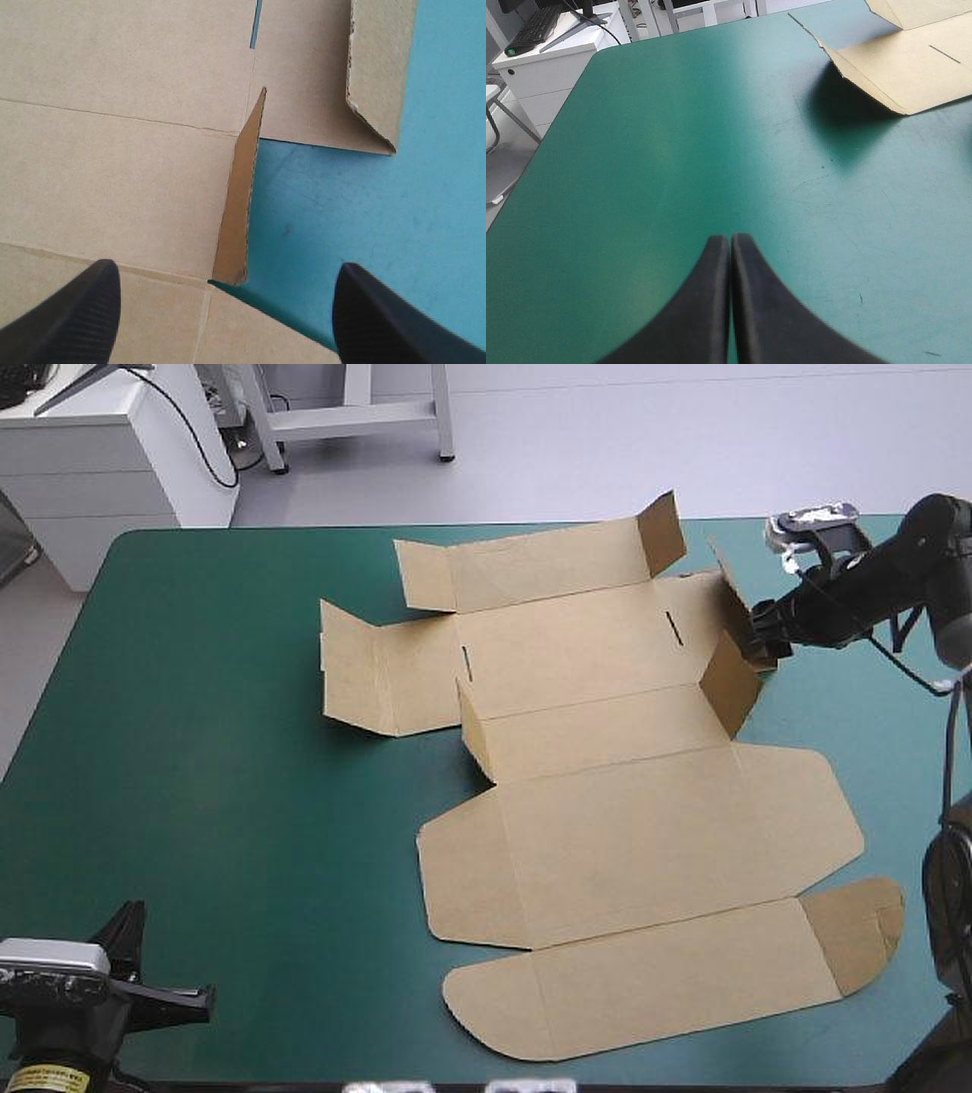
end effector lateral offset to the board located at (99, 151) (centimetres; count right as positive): -9.0
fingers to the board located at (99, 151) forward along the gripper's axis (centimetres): 18.1
